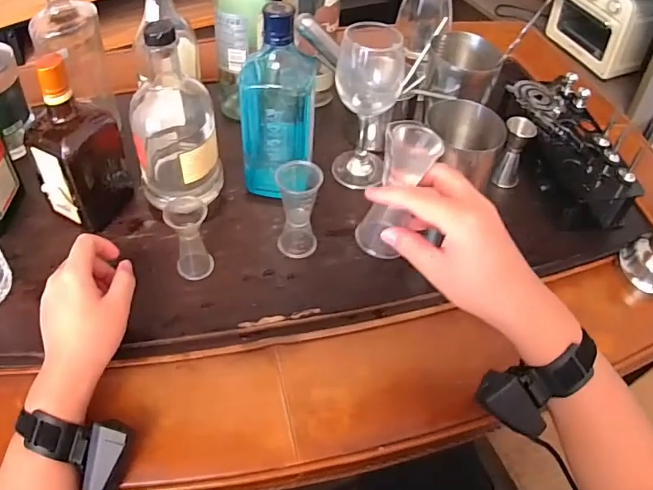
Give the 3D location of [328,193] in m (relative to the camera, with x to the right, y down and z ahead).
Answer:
(0.003, -0.064, 0.627)

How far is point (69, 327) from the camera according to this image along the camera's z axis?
0.379 m

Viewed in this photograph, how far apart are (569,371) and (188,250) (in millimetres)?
380

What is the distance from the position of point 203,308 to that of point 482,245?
0.955ft

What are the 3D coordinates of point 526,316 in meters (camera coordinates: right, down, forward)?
(0.149, 0.056, 0.360)

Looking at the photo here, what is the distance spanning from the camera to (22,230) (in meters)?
0.538

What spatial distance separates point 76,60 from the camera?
0.582 metres

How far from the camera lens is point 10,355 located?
1.509ft

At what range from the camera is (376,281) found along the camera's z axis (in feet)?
1.820

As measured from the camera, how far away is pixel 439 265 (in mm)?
383

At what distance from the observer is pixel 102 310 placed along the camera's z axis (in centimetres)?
39.9

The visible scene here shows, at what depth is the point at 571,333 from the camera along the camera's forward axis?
36.1cm

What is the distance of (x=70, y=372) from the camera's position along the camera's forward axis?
1.215 feet

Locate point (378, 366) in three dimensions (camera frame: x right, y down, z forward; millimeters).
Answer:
(50, 117, 476)

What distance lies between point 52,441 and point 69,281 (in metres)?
0.137
